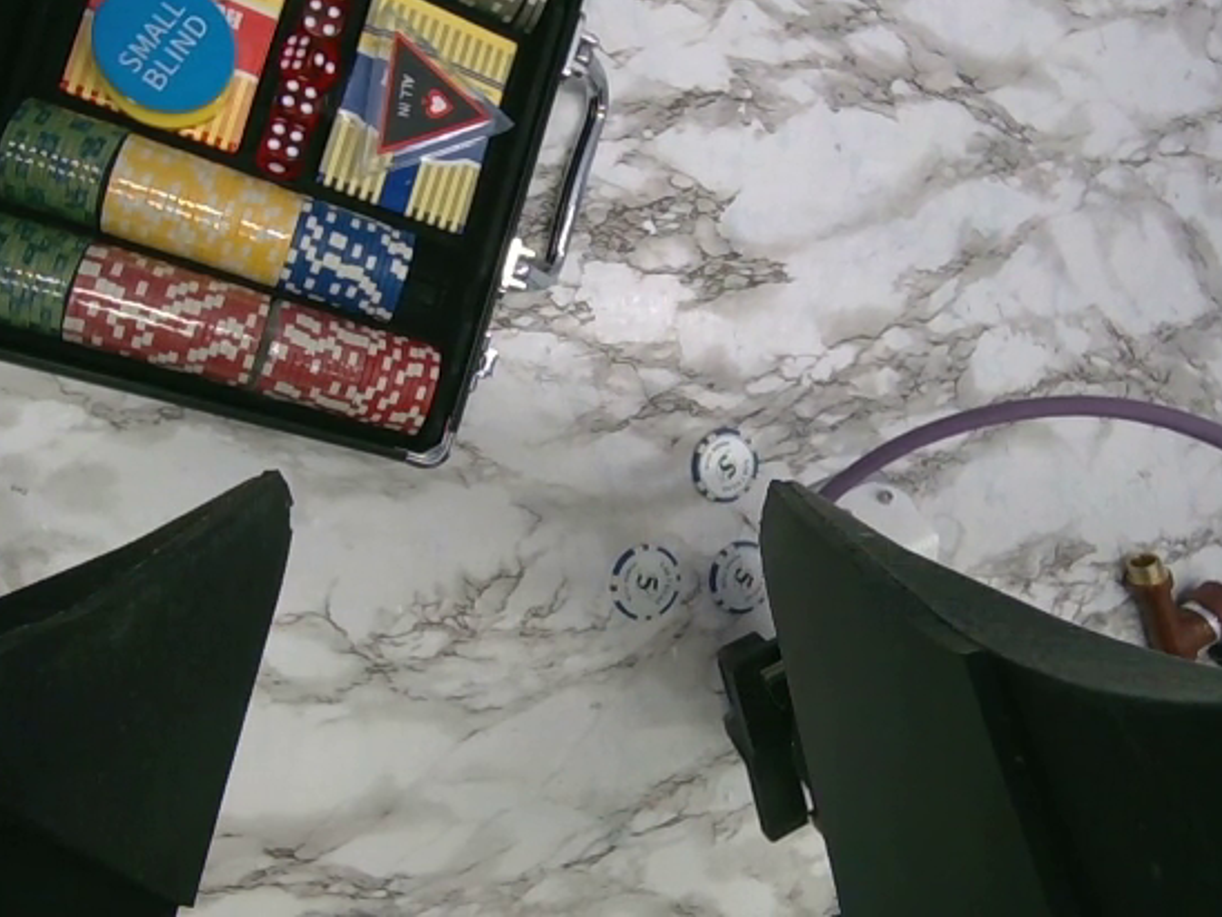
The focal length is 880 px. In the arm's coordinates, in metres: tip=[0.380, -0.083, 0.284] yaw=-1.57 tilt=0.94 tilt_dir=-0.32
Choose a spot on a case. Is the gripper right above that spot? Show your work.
Case: at (7, 34)
Where the gripper would land: (322, 437)
Gap right in the image ≈ -0.113 m
Gap up in the image ≈ 0.147 m
Image right, in the arm's axes = (cos(yaw), sin(yaw)) = (cos(-1.57), sin(-1.57)) = (0.001, -1.000)
Image up, in the arm's axes = (-sin(yaw), cos(yaw)) = (1.000, 0.001)
Move = gap right * image right + gap up * image up = -0.113 * (0.001, -1.000) + 0.147 * (1.000, 0.001) = (0.147, 0.113) m
New position = tip + move = (0.380, -0.083) + (0.147, 0.113) = (0.527, 0.030) m
Length of the move = sqrt(0.147^2 + 0.113^2) = 0.185 m
Lined up (within 0.02 m)? 0.185 >= 0.02, so no
